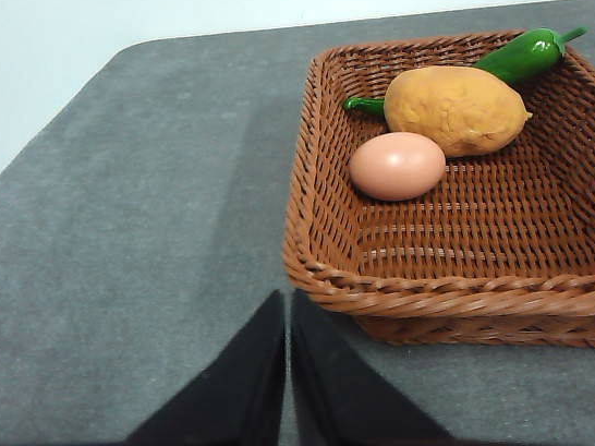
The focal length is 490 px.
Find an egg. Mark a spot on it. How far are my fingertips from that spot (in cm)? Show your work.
Where the fingertips would meet: at (292, 303), depth ≈ 12.3 cm
Egg: at (397, 165), depth ≈ 29.6 cm
Ahead = object depth − fingertip depth = 29.6 − 12.3 = 17.3 cm
Right of the fingertips ≈ 6.4 cm
Down from the fingertips ≈ -4.1 cm
Distance = √(ahead² + right² + down²) = √(17.3² + 6.4² + (-4.1)²) = 18.9 cm
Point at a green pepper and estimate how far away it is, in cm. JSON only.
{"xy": [535, 50], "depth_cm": 35.2}
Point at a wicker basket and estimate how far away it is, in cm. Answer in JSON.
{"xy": [511, 254], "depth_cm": 27.0}
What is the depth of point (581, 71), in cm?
33.3
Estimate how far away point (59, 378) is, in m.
0.248
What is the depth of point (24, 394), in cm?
24.2
